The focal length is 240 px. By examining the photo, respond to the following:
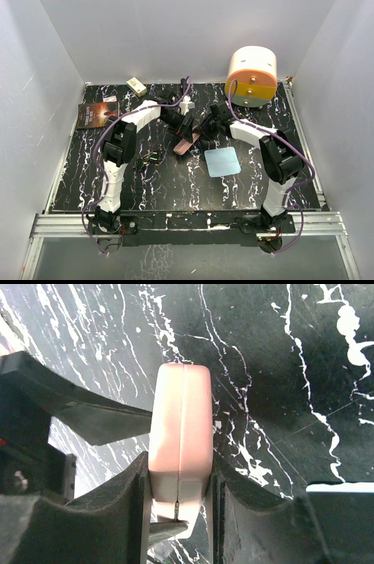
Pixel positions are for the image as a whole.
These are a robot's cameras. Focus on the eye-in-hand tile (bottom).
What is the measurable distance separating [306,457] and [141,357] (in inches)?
6.21

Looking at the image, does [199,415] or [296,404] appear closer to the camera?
[199,415]

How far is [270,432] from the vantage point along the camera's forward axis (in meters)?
0.17

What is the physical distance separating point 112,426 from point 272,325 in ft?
0.48

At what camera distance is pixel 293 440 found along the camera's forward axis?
0.16 m

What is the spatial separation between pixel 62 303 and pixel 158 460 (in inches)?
9.72

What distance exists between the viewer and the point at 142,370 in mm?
228

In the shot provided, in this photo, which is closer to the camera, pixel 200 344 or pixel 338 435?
pixel 338 435

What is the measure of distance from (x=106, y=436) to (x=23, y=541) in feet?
0.65

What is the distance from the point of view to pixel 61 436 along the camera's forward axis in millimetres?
551

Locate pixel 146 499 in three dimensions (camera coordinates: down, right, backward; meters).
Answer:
(0.033, -0.018, -0.106)

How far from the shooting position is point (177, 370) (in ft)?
0.42

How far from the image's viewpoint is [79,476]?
0.64m

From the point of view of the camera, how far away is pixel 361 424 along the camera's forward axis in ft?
0.42

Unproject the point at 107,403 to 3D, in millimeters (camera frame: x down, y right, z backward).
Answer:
(-16, -63, -193)

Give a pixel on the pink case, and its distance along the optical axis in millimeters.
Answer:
(179, 433), 109 millimeters

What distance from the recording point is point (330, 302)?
11.0 cm
